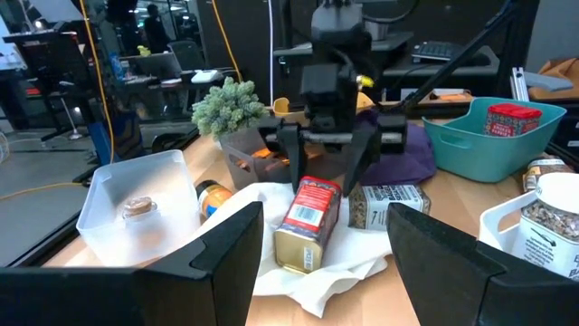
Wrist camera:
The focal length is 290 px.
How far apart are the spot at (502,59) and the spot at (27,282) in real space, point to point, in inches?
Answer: 33.2 in
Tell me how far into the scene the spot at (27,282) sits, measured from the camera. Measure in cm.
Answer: 3.6 cm
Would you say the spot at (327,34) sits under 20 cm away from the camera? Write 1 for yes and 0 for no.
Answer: 0
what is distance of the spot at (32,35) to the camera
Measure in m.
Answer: 2.001 m
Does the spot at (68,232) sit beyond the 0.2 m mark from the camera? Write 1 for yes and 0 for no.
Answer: 1
